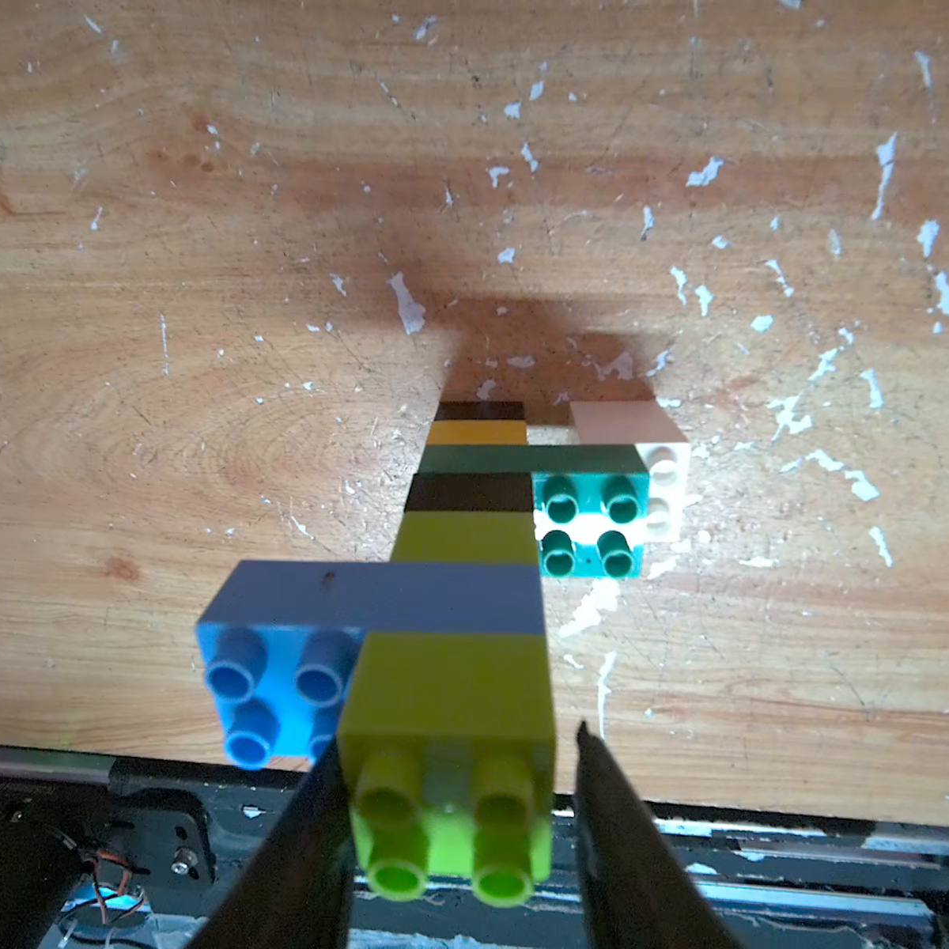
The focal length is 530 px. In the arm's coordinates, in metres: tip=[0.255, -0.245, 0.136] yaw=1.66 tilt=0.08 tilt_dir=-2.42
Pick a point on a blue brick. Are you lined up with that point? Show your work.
Blue brick: at (280, 682)
Where the gripper would land: (457, 760)
Offset right in the picture ~ -0.029 m
Offset up in the picture ~ 0.018 m
Picture right, in the arm's axes = (cos(yaw), sin(yaw)) = (cos(1.66), sin(1.66)) = (-0.089, 0.996)
Picture up, in the arm's axes = (-sin(yaw), cos(yaw)) = (-0.996, -0.089)
Move = offset right * picture right + offset up * picture up = -0.029 * (-0.089, 0.996) + 0.018 * (-0.996, -0.089) = (-0.015, -0.030) m
New position = tip + move = (0.255, -0.245) + (-0.015, -0.030) = (0.240, -0.275) m
Distance to move = sqrt((-0.015)**2 + (-0.030)**2) = 0.034 m
Lined up (within 0.02 m)? 0.034 >= 0.02, so no
